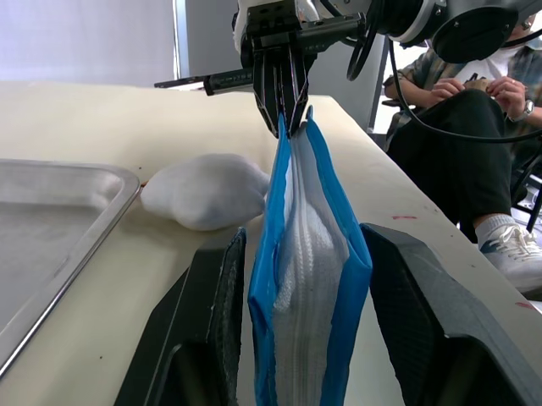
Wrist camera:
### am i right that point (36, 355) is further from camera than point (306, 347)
Yep

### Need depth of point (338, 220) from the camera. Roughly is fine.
That's 9 cm.

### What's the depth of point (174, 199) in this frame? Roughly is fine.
I'd estimate 22 cm.

